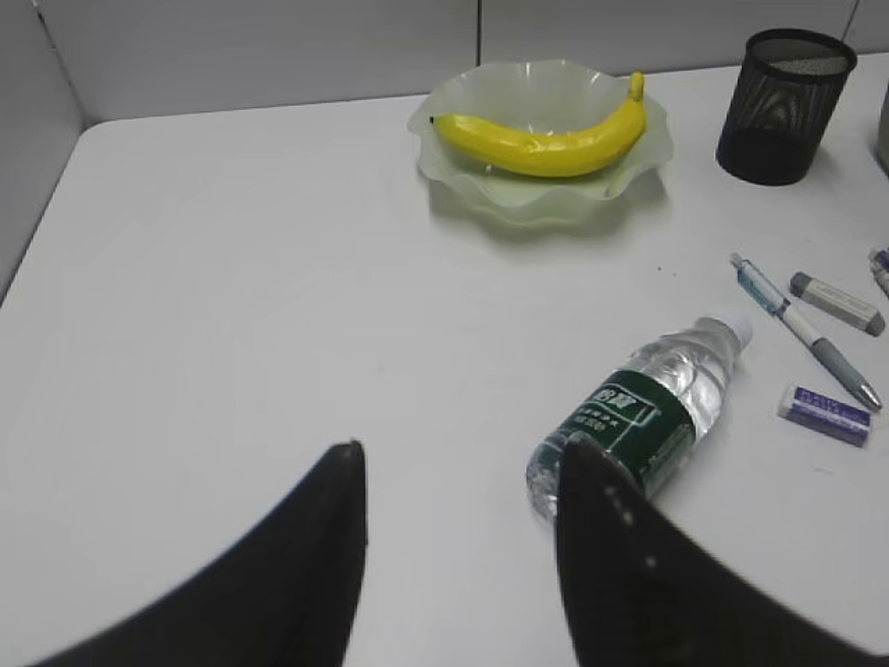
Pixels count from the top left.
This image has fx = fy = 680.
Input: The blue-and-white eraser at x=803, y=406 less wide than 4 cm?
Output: yep
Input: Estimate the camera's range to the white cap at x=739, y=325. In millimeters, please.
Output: roughly 428 mm
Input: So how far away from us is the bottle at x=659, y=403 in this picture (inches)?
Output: roughly 14.1 in
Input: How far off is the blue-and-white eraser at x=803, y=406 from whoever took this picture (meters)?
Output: roughly 0.408 m
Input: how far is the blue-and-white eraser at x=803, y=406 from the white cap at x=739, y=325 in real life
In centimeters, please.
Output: roughly 5.9 cm
